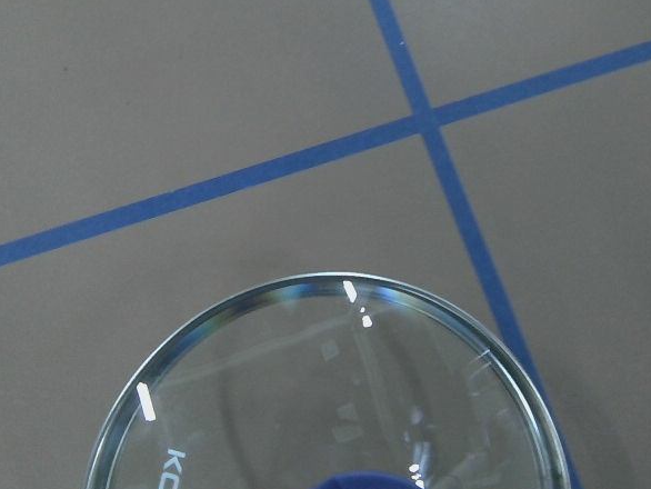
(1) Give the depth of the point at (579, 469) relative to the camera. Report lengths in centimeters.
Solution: 24.5
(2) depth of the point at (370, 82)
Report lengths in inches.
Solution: 10.4
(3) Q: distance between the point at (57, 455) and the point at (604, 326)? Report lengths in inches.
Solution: 10.5
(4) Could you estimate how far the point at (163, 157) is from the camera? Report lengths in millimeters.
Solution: 255
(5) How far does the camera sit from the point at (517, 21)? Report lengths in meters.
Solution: 0.274
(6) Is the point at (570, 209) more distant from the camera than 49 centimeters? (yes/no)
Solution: No
